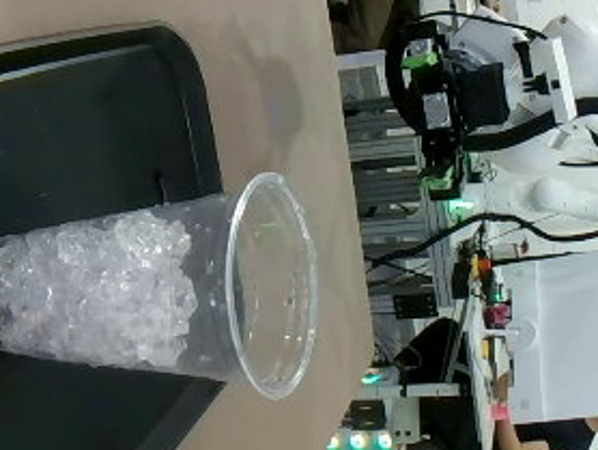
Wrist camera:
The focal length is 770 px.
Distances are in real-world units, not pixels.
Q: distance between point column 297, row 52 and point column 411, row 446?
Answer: 255.5 centimetres
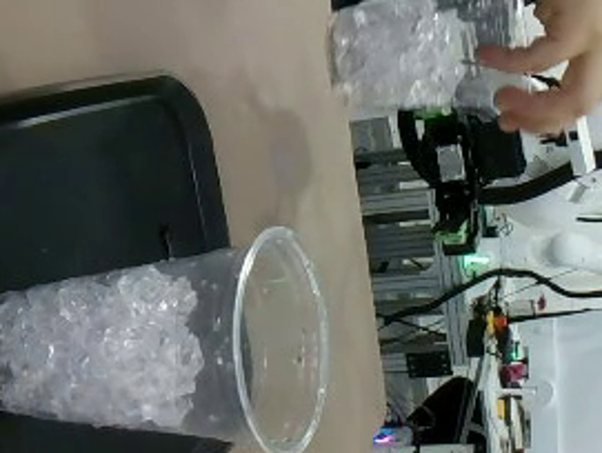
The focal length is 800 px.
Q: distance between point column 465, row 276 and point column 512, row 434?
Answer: 65.2 centimetres
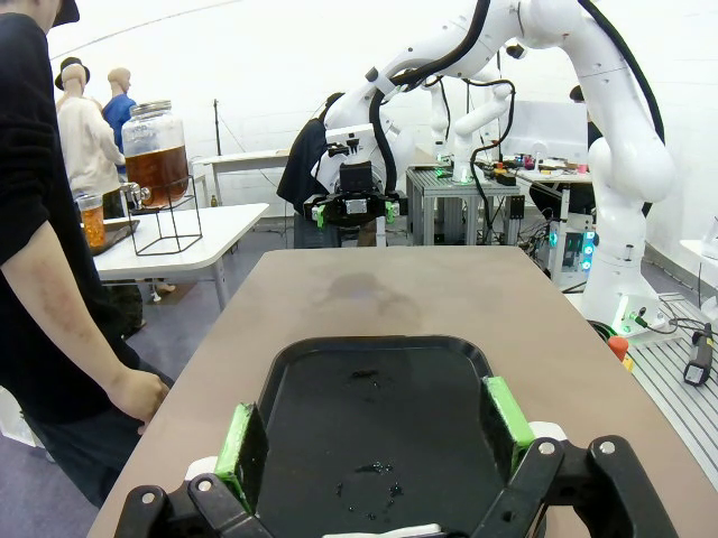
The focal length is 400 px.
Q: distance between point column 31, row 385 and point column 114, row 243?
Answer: 70.2 centimetres
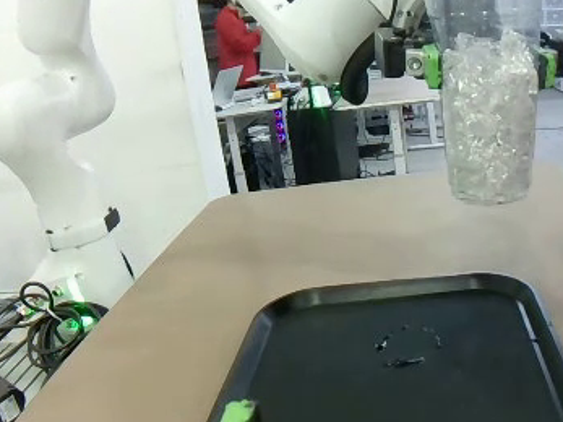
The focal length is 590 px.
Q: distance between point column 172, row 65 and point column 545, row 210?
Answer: 141.6 centimetres
